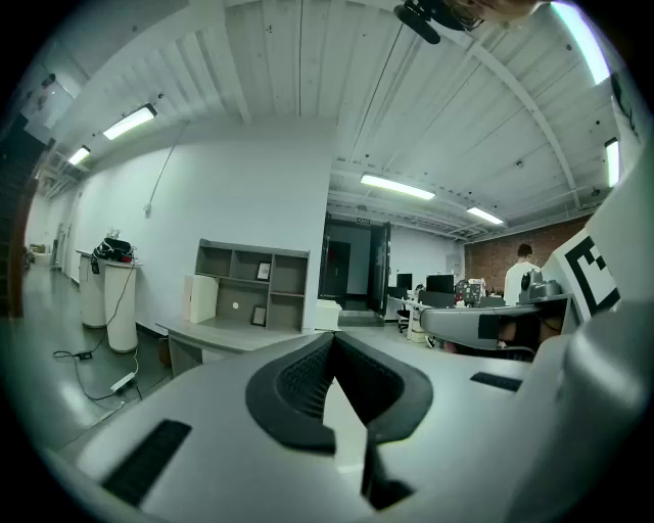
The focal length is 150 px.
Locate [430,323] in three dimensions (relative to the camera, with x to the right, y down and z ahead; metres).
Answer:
(0.092, 0.059, 0.118)

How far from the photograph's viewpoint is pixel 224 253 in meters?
1.11

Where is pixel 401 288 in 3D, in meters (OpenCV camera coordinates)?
(1.613, 0.676, 3.181)

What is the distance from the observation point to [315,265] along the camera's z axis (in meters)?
1.21

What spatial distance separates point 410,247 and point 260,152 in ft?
13.60

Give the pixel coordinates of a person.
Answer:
(524, 271)

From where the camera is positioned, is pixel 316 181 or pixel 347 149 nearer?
pixel 316 181

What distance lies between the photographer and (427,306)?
7.564ft

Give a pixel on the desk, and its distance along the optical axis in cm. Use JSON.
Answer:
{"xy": [221, 333], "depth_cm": 78.5}

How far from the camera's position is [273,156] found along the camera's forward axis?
124.3 centimetres

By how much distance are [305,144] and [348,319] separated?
11.238 ft

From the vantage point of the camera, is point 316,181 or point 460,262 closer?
point 316,181

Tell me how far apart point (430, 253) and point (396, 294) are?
6.425ft

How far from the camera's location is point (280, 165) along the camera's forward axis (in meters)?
1.24

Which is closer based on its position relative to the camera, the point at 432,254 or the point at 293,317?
the point at 293,317

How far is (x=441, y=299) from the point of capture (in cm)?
203.5

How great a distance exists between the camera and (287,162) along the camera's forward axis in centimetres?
125.6

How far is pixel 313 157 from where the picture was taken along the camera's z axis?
4.263ft

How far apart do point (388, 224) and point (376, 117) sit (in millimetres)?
2606
